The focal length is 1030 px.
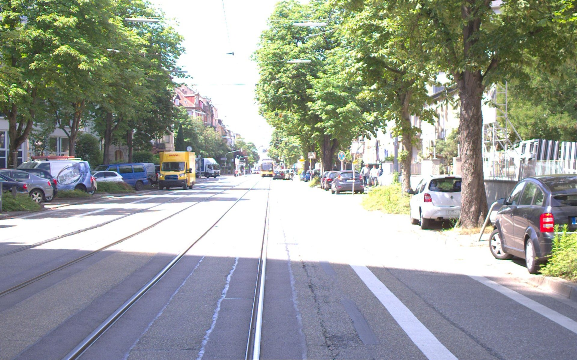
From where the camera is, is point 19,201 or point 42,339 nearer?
point 42,339

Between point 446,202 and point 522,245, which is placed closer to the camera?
point 522,245

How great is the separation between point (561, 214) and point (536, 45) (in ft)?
23.7

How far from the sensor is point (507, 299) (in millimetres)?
13074

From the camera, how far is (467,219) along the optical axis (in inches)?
1091

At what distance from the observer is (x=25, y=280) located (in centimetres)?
1412

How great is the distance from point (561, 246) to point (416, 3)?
450 inches

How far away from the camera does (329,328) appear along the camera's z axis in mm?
10201

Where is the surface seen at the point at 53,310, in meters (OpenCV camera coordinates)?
(-2.50, 1.43, 11.05)

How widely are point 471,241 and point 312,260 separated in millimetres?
5998

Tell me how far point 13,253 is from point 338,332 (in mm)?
10336

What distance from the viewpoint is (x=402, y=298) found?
42.3 feet

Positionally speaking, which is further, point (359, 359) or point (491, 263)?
point (491, 263)

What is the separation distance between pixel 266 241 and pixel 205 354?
13183mm

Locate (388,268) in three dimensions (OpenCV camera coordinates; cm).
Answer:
(166, 149, 1678)

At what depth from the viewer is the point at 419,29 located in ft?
92.0

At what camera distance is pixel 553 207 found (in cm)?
1611

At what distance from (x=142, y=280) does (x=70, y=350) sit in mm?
5523

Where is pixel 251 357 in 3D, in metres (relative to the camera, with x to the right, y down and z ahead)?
(-0.29, 1.50, 8.54)

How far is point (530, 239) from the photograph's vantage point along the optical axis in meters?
16.6

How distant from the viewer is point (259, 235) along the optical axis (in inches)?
946

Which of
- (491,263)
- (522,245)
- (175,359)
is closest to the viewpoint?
(175,359)

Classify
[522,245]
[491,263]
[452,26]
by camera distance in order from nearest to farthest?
[522,245], [491,263], [452,26]
